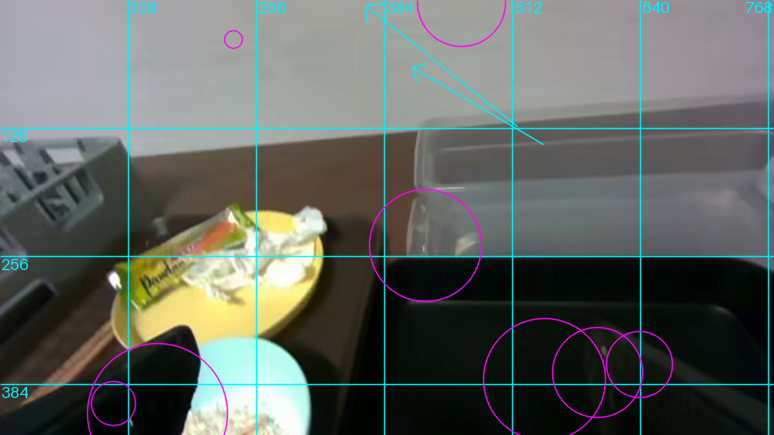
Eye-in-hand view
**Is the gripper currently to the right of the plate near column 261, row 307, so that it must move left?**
Yep.

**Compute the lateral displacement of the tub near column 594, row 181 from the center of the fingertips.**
21.1 cm to the right.

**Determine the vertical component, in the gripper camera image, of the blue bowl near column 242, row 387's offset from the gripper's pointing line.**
14.5 cm down.

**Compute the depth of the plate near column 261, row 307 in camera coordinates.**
~33.4 cm.

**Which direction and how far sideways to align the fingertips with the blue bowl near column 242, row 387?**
9.6 cm to the left.

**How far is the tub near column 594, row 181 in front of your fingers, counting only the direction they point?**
~30.3 cm.

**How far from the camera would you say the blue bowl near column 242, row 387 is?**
~26.5 cm.

